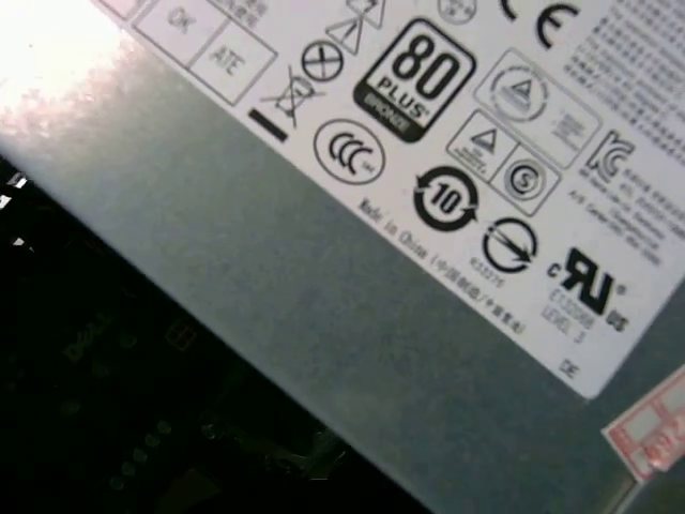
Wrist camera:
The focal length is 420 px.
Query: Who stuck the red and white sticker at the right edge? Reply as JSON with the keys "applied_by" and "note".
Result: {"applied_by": null, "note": "The photo doesn't show who put the sticker there."}
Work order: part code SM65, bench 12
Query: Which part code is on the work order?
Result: SM65
Query: Camera-to-white label at pixel (417,155) range (centimeters)? A rough figure will do. Don't use digits.
Result: Four centimetres
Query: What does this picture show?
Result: It is a tilted close-up of a grey metal computer power supply with a white label full of certification marks, next to a dark area of electronics.
Query: How far is the surface at (447,272) from me, looking through this camera (centimeters)? A rough figure will do. Don't use digits.
Result: Four centimetres
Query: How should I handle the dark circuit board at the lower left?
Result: Disconnect the power, ground yourself against static, and hold it only by its edges.
